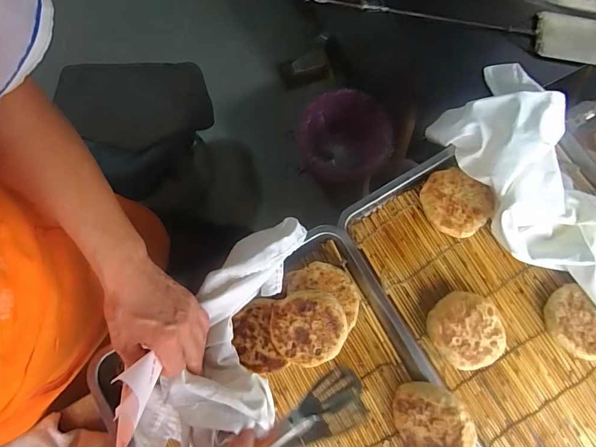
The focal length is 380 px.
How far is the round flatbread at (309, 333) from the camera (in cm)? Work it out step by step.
Edge pixels: (270, 329), (348, 329)
True size ≈ 10.0 cm
Size in pixels = 348 − 270 = 78 px
Depth = focal length × true size / size in pixels = 380 × 10.0 / 78 = 48.7 cm
